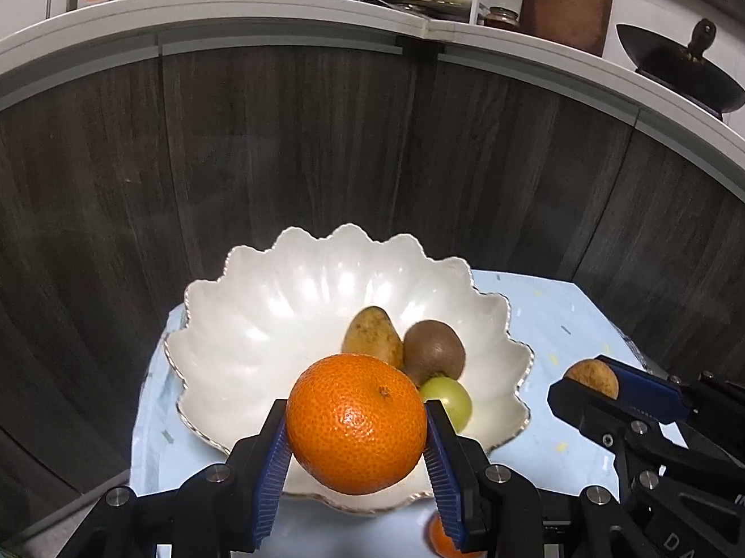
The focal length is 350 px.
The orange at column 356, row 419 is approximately 4 centimeters in width.
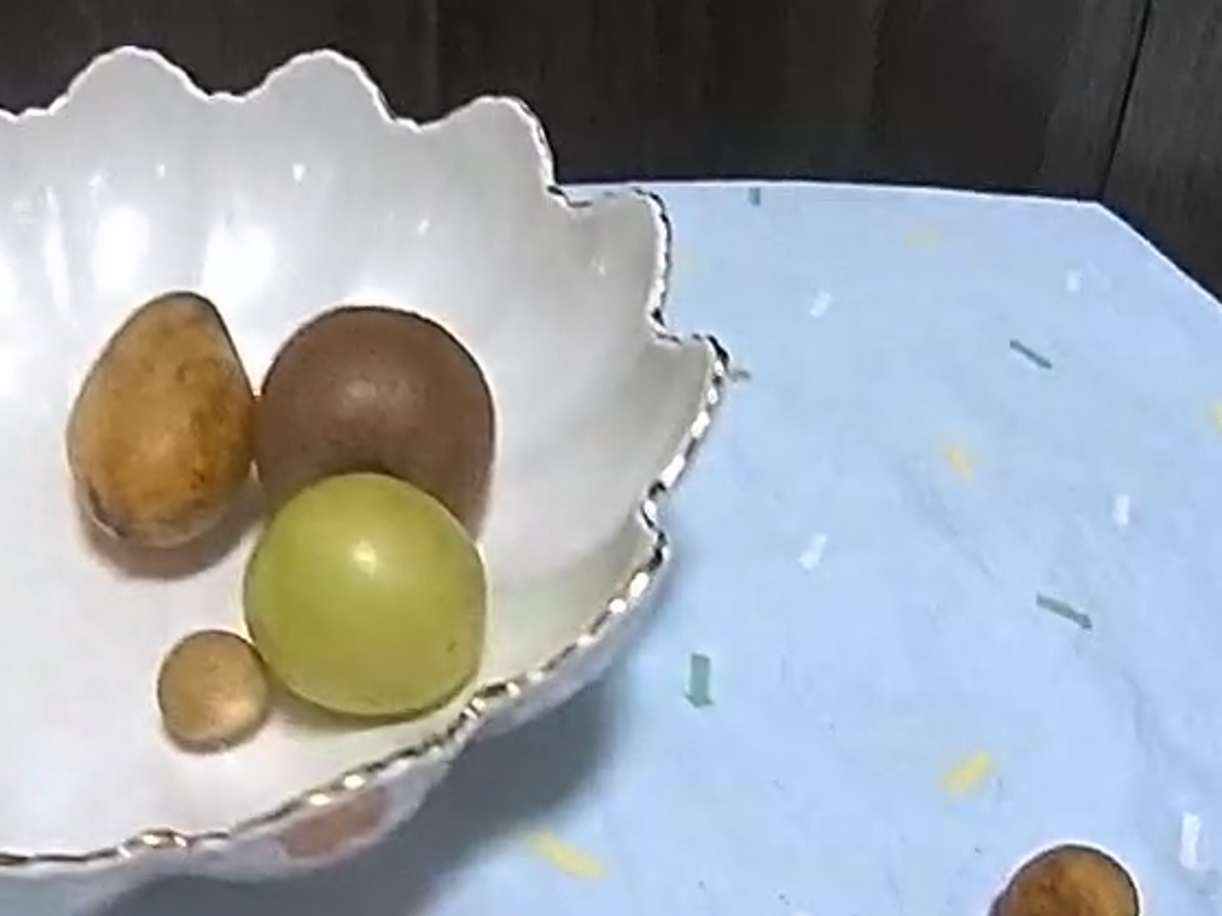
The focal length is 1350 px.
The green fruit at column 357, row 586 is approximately 5 centimeters in width.
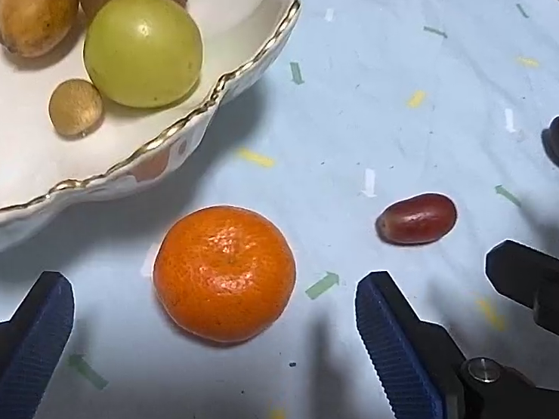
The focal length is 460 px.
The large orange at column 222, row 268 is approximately 4 centimeters in width.
